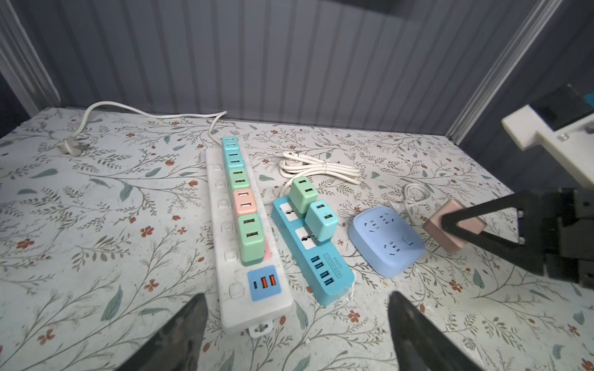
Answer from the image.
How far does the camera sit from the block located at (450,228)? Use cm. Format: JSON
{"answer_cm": 22.4}

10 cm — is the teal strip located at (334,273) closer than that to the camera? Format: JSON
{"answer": false}

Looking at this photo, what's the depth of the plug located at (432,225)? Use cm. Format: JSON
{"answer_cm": 24.0}

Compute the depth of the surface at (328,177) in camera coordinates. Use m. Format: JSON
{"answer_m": 0.457}

